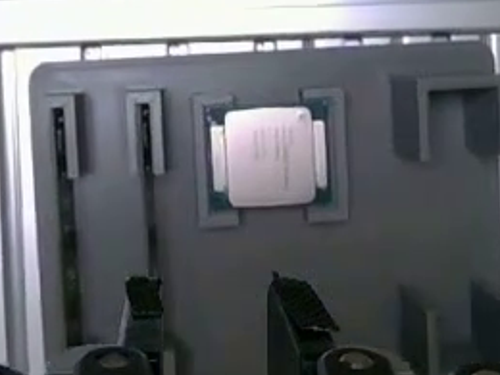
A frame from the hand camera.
What's the grasp width for the square silver processor located at (x=268, y=150)? Round it.
~5 cm
How far from the camera would you say the square silver processor located at (x=268, y=150) is? Round it.
~32 cm
